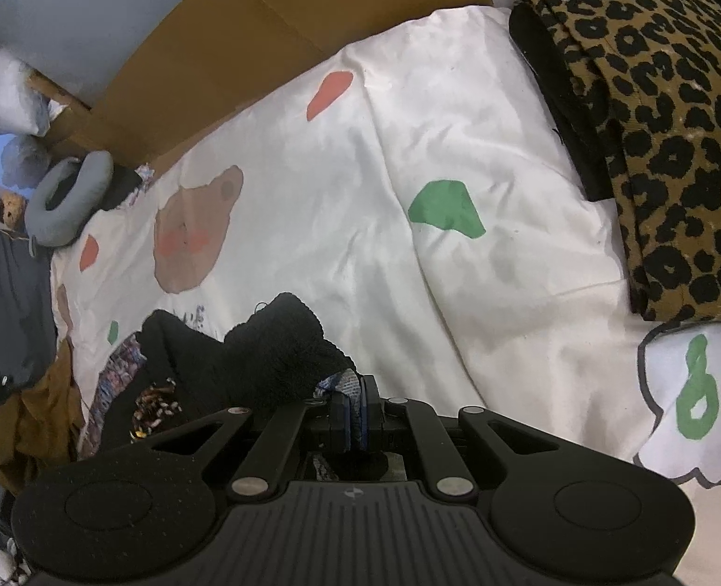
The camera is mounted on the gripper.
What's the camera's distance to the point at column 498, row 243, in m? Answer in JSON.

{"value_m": 0.184}

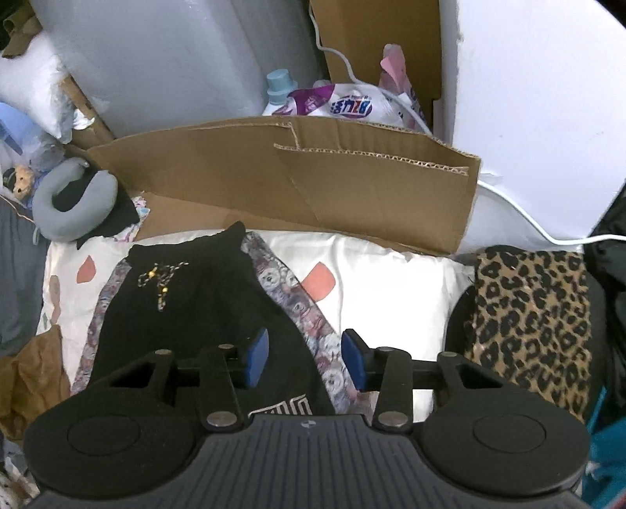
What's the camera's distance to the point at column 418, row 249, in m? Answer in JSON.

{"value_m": 0.431}

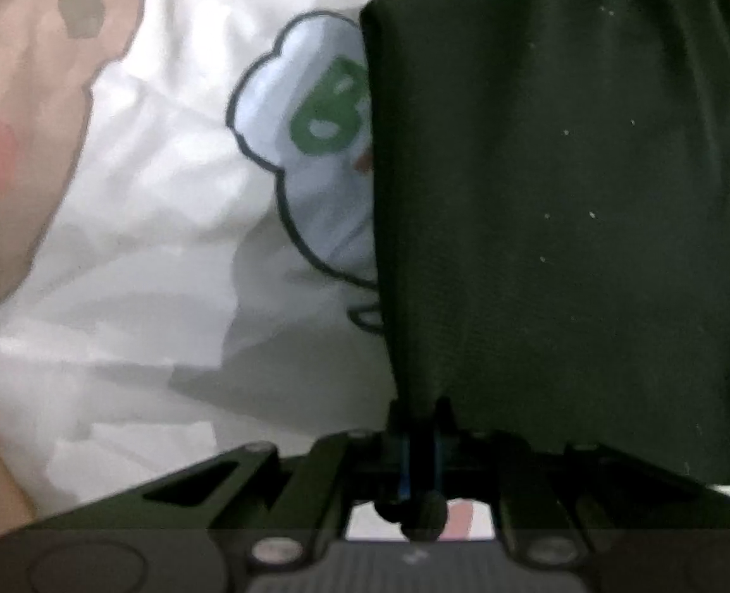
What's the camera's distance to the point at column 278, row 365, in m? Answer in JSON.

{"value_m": 0.217}

